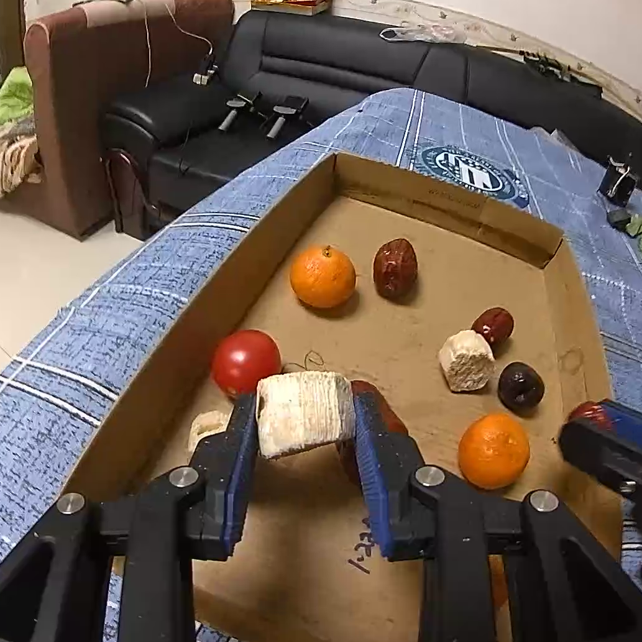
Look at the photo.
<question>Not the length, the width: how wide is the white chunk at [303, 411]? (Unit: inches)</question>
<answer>Around 1.1 in, I'd say.</answer>
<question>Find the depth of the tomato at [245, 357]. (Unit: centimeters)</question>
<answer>Somewhere near 15.5 cm.</answer>
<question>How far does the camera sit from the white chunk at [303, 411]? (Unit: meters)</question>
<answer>The white chunk at [303, 411] sits about 0.103 m away.</answer>
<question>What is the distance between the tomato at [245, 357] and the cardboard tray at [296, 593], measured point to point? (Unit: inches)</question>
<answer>3.8 in or so.</answer>
